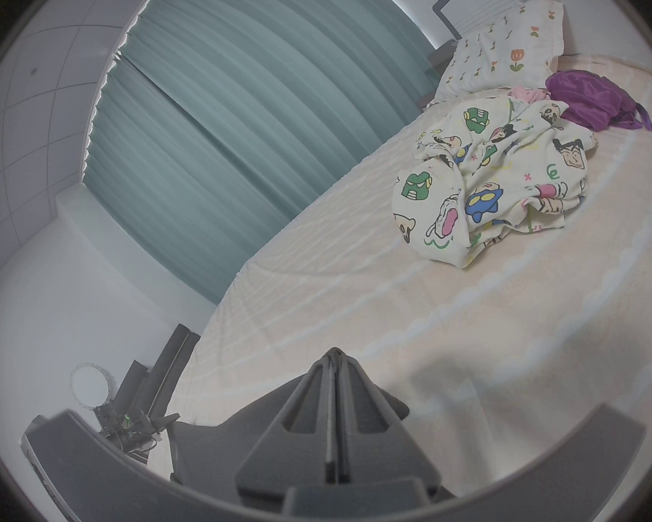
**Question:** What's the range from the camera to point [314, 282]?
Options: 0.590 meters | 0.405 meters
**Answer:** 0.405 meters

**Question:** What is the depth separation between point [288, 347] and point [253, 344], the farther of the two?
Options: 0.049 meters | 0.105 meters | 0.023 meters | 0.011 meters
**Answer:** 0.105 meters

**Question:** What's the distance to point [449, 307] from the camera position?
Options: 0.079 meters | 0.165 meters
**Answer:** 0.165 meters

